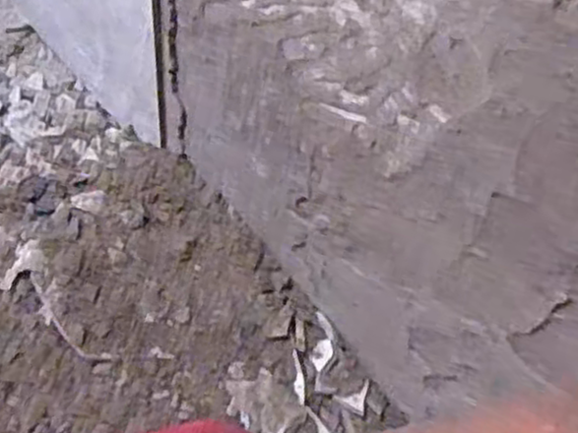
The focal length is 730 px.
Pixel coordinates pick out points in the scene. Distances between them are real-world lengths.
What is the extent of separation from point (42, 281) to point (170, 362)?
0.590ft

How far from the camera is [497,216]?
52.2cm

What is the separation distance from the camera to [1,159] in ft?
3.258

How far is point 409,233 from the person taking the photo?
2.038ft

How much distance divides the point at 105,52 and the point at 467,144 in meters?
0.615

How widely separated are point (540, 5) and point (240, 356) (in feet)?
1.720

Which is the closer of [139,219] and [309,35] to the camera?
[309,35]

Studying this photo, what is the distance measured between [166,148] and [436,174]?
1.527 ft

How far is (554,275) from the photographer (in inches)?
20.09

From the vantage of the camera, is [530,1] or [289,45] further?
[289,45]

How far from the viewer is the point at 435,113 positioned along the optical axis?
51.2cm

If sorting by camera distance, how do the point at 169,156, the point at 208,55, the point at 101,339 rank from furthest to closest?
the point at 169,156 → the point at 101,339 → the point at 208,55

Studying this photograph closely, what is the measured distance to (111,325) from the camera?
0.816 metres

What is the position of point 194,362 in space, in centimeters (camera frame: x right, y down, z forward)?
(-10.6, 15.9, 81.3)

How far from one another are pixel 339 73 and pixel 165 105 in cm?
34.9

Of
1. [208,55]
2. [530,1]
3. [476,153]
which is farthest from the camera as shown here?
[208,55]

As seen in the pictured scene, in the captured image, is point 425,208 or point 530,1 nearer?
point 530,1

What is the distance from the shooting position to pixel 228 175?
84.1 cm

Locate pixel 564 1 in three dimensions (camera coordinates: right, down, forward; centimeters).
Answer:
(13.6, -10.9, 38.8)

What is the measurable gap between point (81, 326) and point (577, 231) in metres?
0.535

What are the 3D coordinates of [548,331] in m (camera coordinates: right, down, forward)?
(0.173, 0.076, 0.552)

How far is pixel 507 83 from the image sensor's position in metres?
0.447

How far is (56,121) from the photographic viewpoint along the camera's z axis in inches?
40.36
